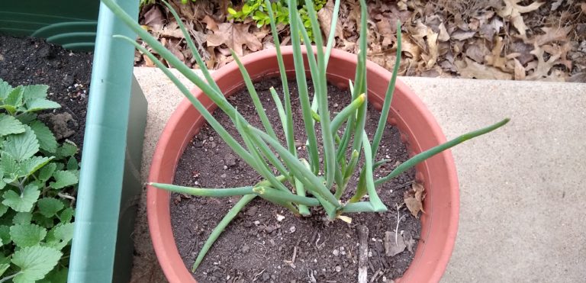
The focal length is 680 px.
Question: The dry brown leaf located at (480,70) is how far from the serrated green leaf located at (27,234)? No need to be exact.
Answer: ~68 centimeters

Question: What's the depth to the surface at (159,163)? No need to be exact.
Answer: ~71 centimeters

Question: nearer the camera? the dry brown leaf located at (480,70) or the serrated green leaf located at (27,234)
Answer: the serrated green leaf

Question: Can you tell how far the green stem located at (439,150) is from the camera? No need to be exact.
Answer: ~55 centimeters

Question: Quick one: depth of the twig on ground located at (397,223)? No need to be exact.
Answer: ~73 centimeters

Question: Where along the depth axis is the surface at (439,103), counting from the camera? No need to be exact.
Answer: ~95 centimeters

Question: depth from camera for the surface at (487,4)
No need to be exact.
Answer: ~106 centimeters

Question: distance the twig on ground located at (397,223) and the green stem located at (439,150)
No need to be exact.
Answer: ~20 centimeters

